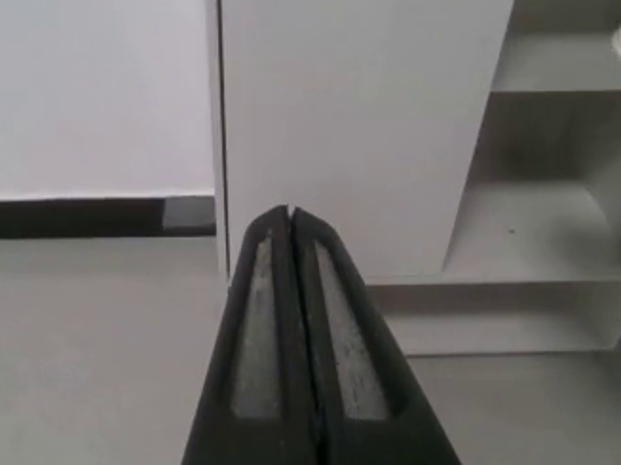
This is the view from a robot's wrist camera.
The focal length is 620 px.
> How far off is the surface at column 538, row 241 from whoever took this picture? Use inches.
29.2 in
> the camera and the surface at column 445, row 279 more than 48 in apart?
no
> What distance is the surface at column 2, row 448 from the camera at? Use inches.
24.7 in
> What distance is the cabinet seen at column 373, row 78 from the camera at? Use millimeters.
533 mm
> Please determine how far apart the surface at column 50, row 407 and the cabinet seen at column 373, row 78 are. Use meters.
0.501 m
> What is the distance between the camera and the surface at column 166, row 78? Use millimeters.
770 mm
